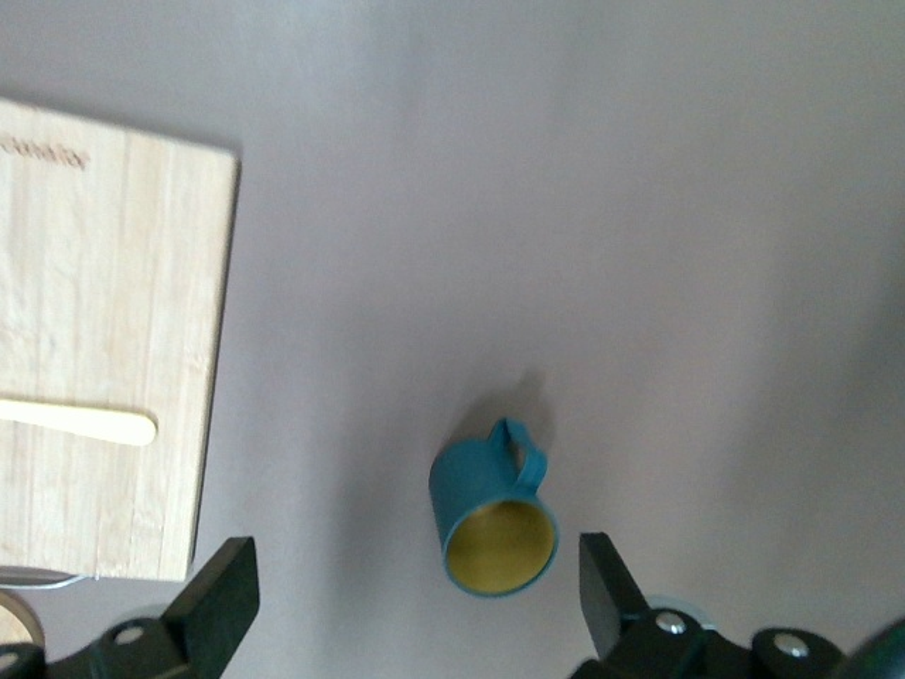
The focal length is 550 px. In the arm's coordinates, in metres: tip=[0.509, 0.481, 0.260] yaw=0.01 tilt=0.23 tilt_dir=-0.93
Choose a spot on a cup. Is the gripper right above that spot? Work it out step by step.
Cup: pixel (495, 555)
Going straight down, the gripper lands at: (388, 320)
Error right in the picture ≈ 0.068 m
Error up in the picture ≈ -0.166 m
Picture right, in the arm's axes = (cos(yaw), sin(yaw)) = (cos(0.01), sin(0.01)) = (1.000, 0.010)
Picture up, in the arm's axes = (-sin(yaw), cos(yaw)) = (-0.010, 1.000)
Move = error right * picture right + error up * picture up = 0.068 * (1.000, 0.010) + (-0.166) * (-0.010, 1.000) = (0.070, -0.165) m
Goal = tip + move = (0.509, 0.481) + (0.070, -0.165) = (0.579, 0.316) m
Distance to move = sqrt(0.070^2 + (-0.165)^2) = 0.179 m
Lined up (within 0.02 m)? 0.179 >= 0.02, so no
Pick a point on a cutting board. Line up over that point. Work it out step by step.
Cutting board: pixel (118, 212)
Going straight down, the gripper lands at: (388, 320)
Error right in the picture ≈ -0.167 m
Error up in the picture ≈ 0.084 m
Picture right, in the arm's axes = (cos(yaw), sin(yaw)) = (cos(0.01), sin(0.01)) = (1.000, 0.010)
Picture up, in the arm's axes = (-sin(yaw), cos(yaw)) = (-0.010, 1.000)
Move = error right * picture right + error up * picture up = -0.167 * (1.000, 0.010) + 0.084 * (-0.010, 1.000) = (-0.168, 0.082) m
Goal = tip + move = (0.509, 0.481) + (-0.168, 0.082) = (0.341, 0.563) m
Distance to move = sqrt((-0.168)^2 + 0.082^2) = 0.187 m
Lined up to begin with (within 0.02 m)? 0.187 >= 0.02, so no
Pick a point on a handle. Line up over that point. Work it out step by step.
Handle: pixel (511, 432)
Going straight down, the gripper lands at: (388, 320)
Error right in the picture ≈ 0.082 m
Error up in the picture ≈ -0.074 m
Picture right, in the arm's axes = (cos(yaw), sin(yaw)) = (cos(0.01), sin(0.01)) = (1.000, 0.010)
Picture up, in the arm's axes = (-sin(yaw), cos(yaw)) = (-0.010, 1.000)
Move = error right * picture right + error up * picture up = 0.082 * (1.000, 0.010) + (-0.074) * (-0.010, 1.000) = (0.083, -0.073) m
Goal = tip + move = (0.509, 0.481) + (0.083, -0.073) = (0.592, 0.408) m
Distance to move = sqrt(0.083^2 + (-0.073)^2) = 0.111 m
Lined up to begin with (within 0.02 m)? 0.111 >= 0.02, so no
